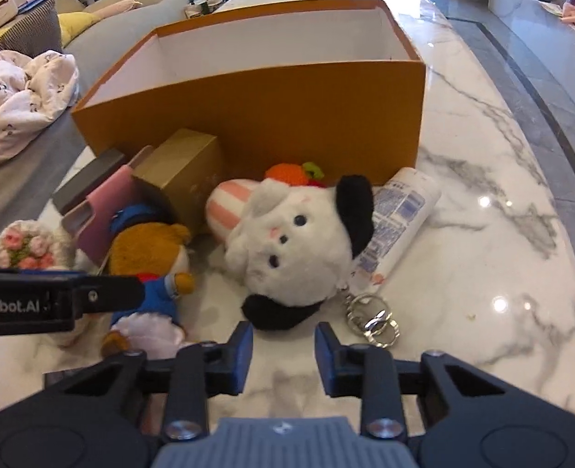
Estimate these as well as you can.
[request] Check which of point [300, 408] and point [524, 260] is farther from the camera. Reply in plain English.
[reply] The more distant is point [524, 260].
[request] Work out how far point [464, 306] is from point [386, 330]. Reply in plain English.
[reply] 6.1 cm or so.
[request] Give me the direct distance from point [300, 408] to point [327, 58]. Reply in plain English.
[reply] Estimated: 40.0 cm.
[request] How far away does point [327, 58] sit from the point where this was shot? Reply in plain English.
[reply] That's 40.7 cm.
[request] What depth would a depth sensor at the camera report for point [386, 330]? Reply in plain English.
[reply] That's 21.8 cm.
